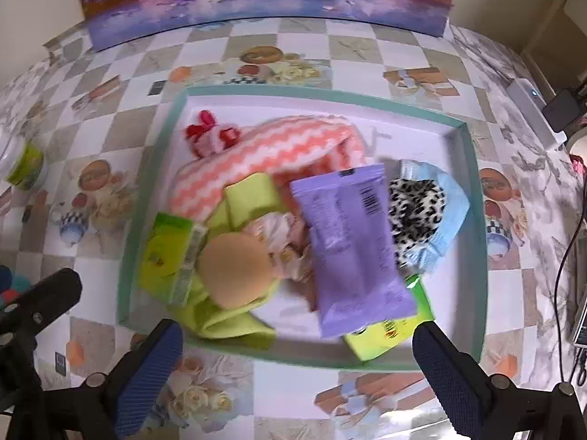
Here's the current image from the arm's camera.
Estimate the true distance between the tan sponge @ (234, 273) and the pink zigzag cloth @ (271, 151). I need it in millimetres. 97 millimetres
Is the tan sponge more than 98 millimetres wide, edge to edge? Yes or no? No
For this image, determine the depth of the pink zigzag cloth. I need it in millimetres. 206 millimetres
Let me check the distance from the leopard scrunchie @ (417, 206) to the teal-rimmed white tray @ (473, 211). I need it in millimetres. 90 millimetres
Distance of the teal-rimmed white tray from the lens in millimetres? 215 millimetres
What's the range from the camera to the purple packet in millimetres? 168 millimetres
